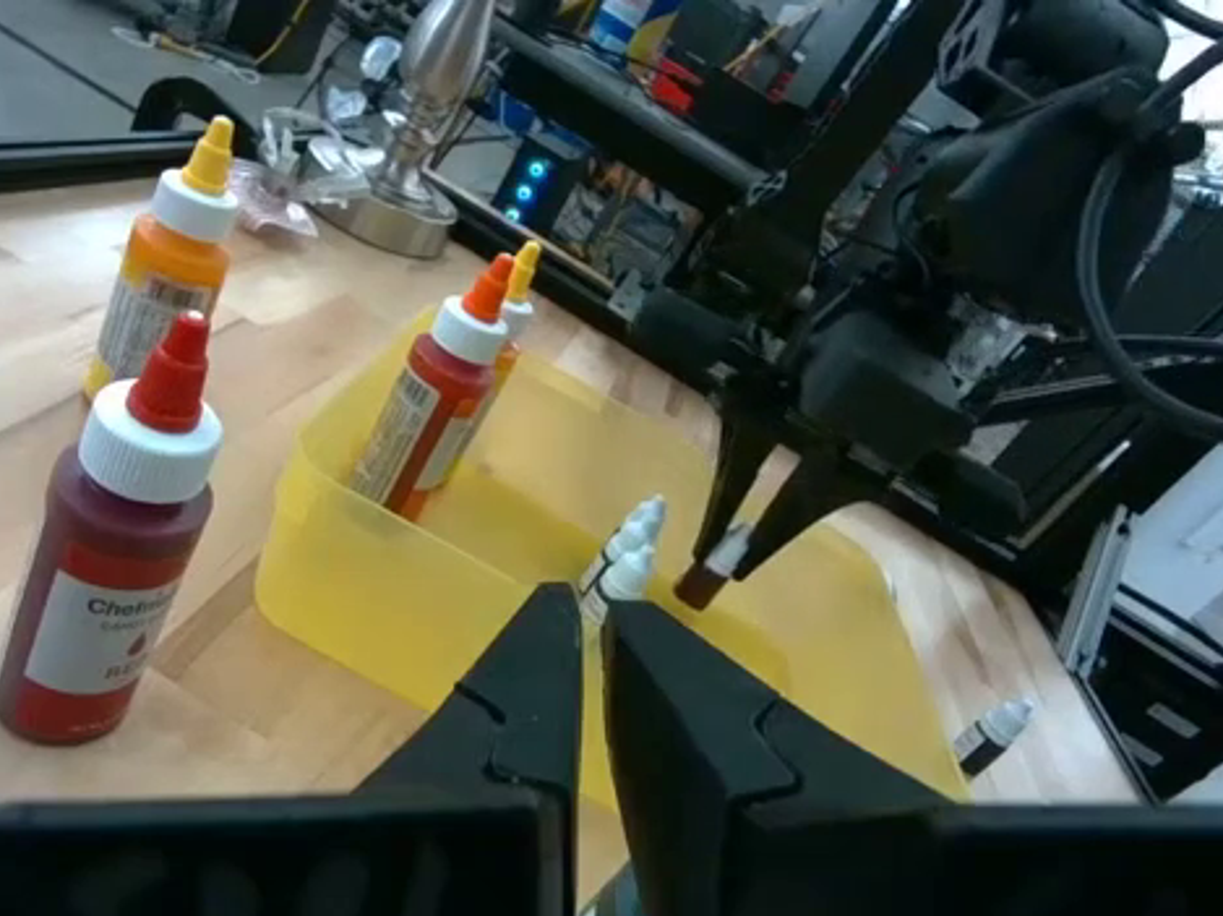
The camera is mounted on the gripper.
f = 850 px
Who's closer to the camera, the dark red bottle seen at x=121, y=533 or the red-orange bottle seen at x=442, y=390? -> The dark red bottle
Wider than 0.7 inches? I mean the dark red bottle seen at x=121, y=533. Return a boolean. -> True
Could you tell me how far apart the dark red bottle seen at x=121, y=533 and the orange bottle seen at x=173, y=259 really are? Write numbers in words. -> Six inches
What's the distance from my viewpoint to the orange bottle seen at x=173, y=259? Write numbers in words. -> Twelve inches
